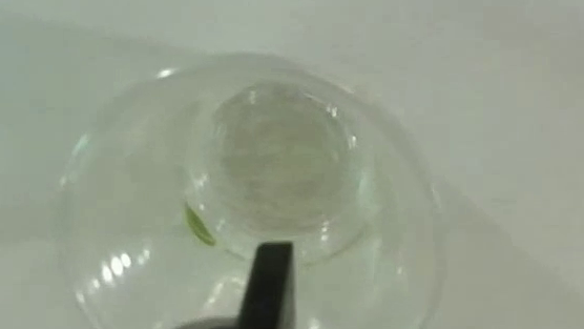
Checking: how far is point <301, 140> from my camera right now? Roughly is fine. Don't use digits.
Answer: Twenty-six centimetres
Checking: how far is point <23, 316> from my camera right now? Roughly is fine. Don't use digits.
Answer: Twenty-nine centimetres
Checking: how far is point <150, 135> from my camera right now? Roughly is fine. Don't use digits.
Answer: Twenty-six centimetres
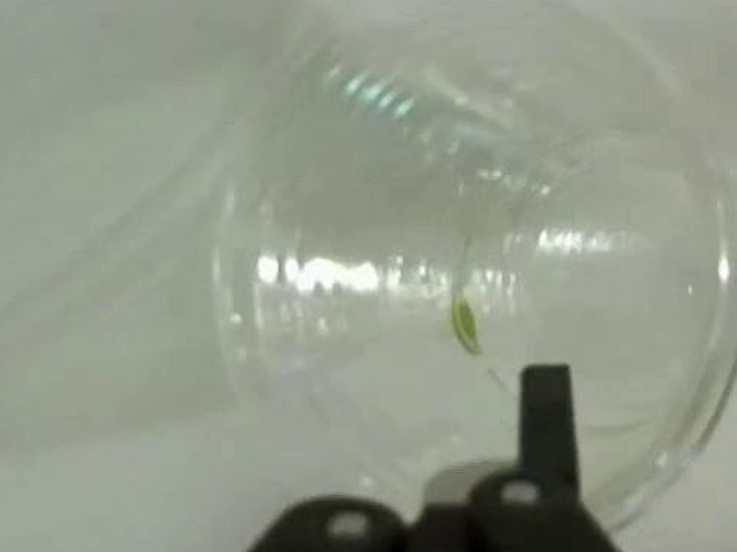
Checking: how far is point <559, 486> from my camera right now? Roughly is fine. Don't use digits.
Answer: Twelve centimetres
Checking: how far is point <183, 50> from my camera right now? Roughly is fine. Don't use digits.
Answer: Nineteen centimetres
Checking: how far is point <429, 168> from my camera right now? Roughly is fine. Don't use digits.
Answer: Twenty-three centimetres
